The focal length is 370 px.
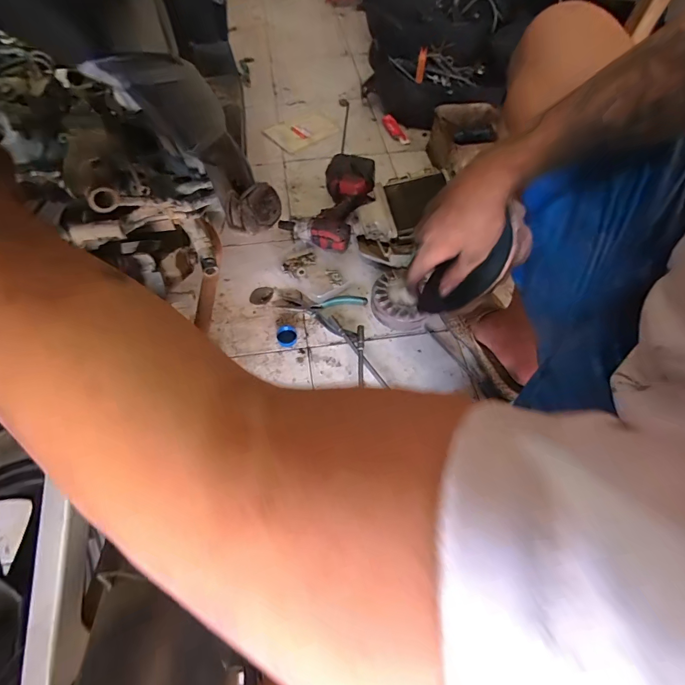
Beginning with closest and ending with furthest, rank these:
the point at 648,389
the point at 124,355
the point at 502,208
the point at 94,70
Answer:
the point at 124,355 → the point at 94,70 → the point at 648,389 → the point at 502,208

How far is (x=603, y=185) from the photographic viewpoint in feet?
1.353

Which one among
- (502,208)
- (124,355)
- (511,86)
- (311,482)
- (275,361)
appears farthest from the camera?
(275,361)

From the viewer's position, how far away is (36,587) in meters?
0.282

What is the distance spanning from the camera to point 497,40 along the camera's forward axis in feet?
4.179

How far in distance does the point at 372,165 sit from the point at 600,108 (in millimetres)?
673

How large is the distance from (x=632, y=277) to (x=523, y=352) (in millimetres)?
275

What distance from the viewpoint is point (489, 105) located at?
1038mm

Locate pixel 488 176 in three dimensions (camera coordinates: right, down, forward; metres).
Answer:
(0.137, -0.157, 0.356)

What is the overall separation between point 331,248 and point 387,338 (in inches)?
10.10

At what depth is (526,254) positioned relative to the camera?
46.2 centimetres

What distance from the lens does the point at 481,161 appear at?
0.364 m

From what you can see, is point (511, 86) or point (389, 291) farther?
point (389, 291)

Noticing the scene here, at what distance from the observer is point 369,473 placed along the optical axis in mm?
76

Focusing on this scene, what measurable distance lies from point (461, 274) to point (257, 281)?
524 millimetres

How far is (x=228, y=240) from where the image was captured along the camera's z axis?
86.8 centimetres

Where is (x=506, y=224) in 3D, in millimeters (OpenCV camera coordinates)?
(164, -118, 379)

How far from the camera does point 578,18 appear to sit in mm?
455

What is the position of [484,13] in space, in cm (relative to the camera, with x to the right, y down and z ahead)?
(51.6, -119.9, 135.6)

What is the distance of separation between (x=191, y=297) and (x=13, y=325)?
0.417 m

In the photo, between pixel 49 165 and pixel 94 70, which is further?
pixel 49 165

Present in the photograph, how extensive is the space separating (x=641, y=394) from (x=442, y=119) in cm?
99.9

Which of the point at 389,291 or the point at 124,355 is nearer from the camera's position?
the point at 124,355
